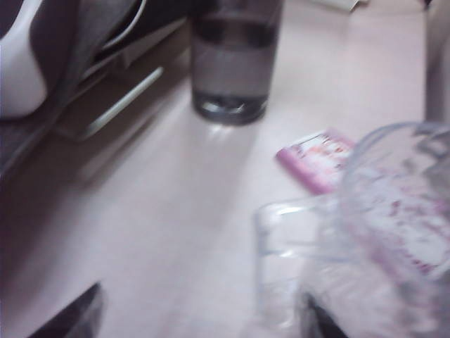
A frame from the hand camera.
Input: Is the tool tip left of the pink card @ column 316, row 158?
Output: Yes
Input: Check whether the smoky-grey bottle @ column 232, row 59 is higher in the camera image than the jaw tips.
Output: Yes
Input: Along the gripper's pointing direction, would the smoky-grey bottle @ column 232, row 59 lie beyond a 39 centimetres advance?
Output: No
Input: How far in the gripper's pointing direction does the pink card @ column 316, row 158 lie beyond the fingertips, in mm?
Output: 149 millimetres
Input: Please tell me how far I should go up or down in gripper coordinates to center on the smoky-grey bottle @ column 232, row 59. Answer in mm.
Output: 36 millimetres up
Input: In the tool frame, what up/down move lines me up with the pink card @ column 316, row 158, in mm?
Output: 29 millimetres down
